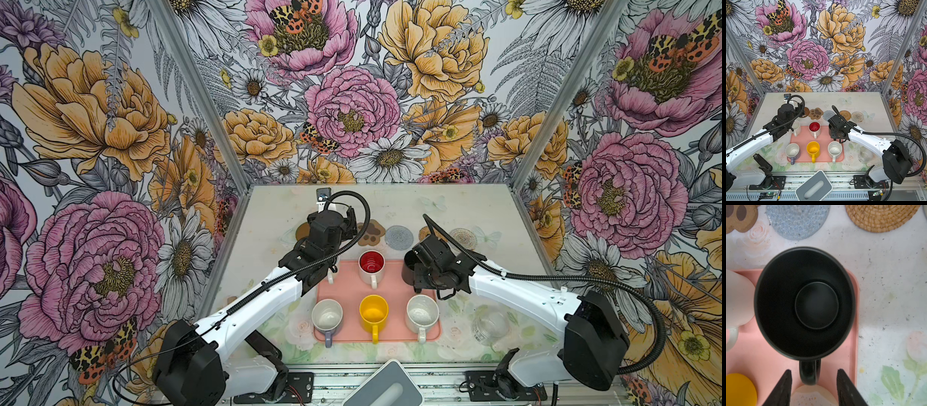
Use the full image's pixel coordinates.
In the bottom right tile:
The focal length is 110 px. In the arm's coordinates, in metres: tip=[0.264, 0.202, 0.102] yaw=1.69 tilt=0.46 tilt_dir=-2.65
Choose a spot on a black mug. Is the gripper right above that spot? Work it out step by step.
Black mug: pixel (804, 302)
Going straight down, the gripper lands at: (814, 369)
Gap right in the picture ≈ -0.029 m
Gap up in the picture ≈ 0.061 m
Picture right, in the arm's axes = (cos(yaw), sin(yaw)) = (cos(1.69), sin(1.69)) = (-0.119, 0.993)
Picture up, in the arm's axes = (-sin(yaw), cos(yaw)) = (-0.993, -0.119)
Move = gap right * picture right + gap up * picture up = -0.029 * (-0.119, 0.993) + 0.061 * (-0.993, -0.119) = (-0.057, -0.036) m
Target = tip + move = (0.264, 0.202) + (-0.057, -0.036) = (0.207, 0.166) m
Length of the move = sqrt((-0.057)^2 + (-0.036)^2) = 0.067 m
Lined up (within 0.02 m)? 0.067 >= 0.02, so no
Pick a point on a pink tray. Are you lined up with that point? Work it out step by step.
Pink tray: pixel (764, 361)
Going straight down, the gripper lands at: (814, 369)
Gap right in the picture ≈ -0.104 m
Gap up in the picture ≈ -0.036 m, ignoring height (the point only appears above the landing spot because of the viewpoint)
Picture right, in the arm's axes = (cos(yaw), sin(yaw)) = (cos(1.69), sin(1.69)) = (-0.119, 0.993)
Picture up, in the arm's axes = (-sin(yaw), cos(yaw)) = (-0.993, -0.119)
Move = gap right * picture right + gap up * picture up = -0.104 * (-0.119, 0.993) + (-0.036) * (-0.993, -0.119) = (0.048, -0.099) m
Target = tip + move = (0.264, 0.202) + (0.048, -0.099) = (0.312, 0.103) m
Length of the move = sqrt(0.048^2 + (-0.099)^2) = 0.110 m
Lined up (within 0.02 m)? 0.110 >= 0.02, so no
